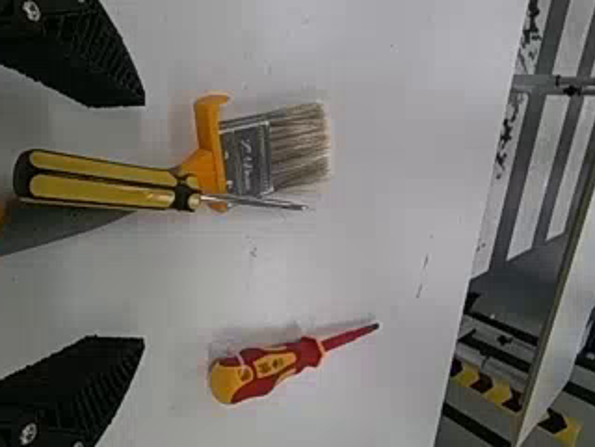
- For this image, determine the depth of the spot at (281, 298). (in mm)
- It's roughly 310 millimeters from the lens.
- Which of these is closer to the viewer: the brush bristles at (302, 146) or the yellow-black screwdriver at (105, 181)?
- The yellow-black screwdriver.
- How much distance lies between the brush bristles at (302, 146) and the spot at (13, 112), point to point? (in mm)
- That's roughly 154 millimeters.
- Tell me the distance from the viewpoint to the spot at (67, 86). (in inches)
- Close to 7 inches.
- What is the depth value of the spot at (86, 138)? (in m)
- It's 0.19 meters away.
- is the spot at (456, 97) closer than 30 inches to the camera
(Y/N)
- Y
